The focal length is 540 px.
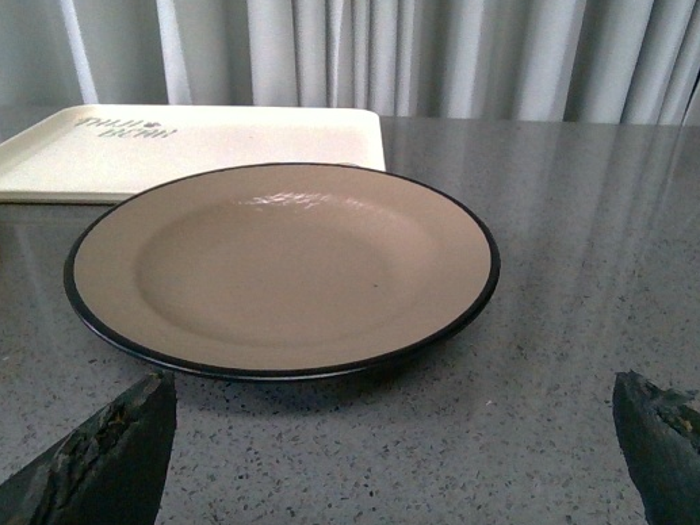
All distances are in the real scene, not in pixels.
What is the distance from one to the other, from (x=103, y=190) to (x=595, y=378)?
0.413 meters

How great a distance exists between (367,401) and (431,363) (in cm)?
4.4

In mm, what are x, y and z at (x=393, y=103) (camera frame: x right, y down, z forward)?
(55, -203, 691)

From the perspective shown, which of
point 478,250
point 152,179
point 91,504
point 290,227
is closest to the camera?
point 91,504

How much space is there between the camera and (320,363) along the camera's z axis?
0.209 m

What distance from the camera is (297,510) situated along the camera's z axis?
0.664 feet

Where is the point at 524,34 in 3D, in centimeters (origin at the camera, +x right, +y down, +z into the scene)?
(21.6, -28.2, 66.9)

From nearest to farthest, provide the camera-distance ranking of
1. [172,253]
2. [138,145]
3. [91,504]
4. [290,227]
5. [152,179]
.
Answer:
[91,504] < [172,253] < [290,227] < [152,179] < [138,145]

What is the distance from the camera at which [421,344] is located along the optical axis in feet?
0.721

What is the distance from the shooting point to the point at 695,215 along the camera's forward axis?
445 mm

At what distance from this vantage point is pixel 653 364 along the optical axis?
0.282m

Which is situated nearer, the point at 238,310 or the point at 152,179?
the point at 238,310

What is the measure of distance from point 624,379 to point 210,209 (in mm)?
296

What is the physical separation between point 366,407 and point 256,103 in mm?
553

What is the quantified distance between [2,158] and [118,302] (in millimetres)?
371

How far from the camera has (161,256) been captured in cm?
30.7

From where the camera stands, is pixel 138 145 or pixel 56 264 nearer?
pixel 56 264

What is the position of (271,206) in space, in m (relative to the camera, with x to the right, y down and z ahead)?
(-0.054, -0.039, 0.370)

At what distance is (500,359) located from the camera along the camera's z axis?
28.3 centimetres

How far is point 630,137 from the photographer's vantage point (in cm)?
63.1

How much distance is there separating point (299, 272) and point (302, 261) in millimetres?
10

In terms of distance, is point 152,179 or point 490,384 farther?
point 152,179

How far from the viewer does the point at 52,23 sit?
69.2cm
